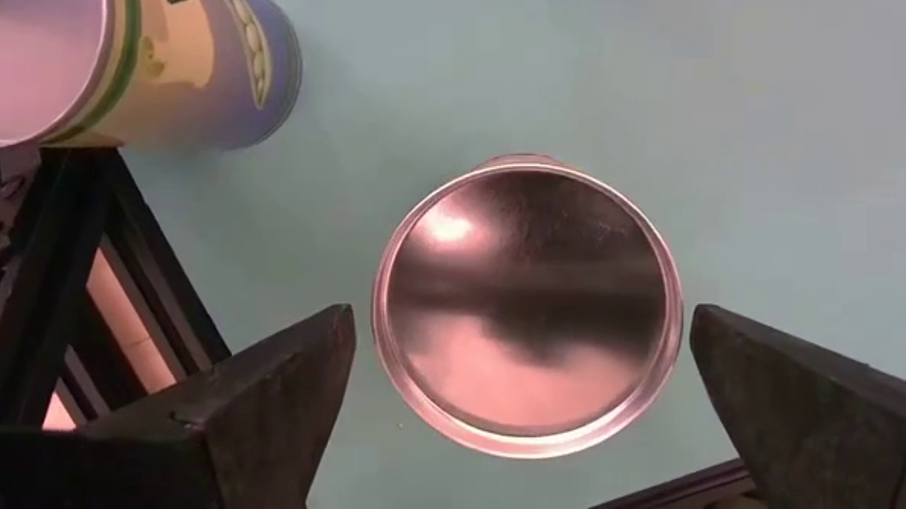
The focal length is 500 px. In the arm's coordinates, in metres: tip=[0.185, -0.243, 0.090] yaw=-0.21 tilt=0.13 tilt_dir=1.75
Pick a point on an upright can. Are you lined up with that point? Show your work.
Upright can: pixel (520, 314)
Where the gripper would land: (525, 318)
Gap right in the image: about -0.001 m
Gap up in the image: about 0.001 m
Image right, in the arm's axes = (cos(yaw), sin(yaw)) = (cos(-0.21), sin(-0.21)) = (0.978, -0.208)
Image up, in the arm's axes = (-sin(yaw), cos(yaw)) = (0.208, 0.978)
Move = gap right * image right + gap up * image up = -0.001 * (0.978, -0.208) + 0.001 * (0.208, 0.978) = (-0.001, 0.001) m
Target = tip + move = (0.185, -0.243) + (-0.001, 0.001) = (0.184, -0.242) m
Length of the move = sqrt((-0.001)^2 + 0.001^2) = 0.001 m
Lined up (within 0.02 m)? 0.001 < 0.02, so yes
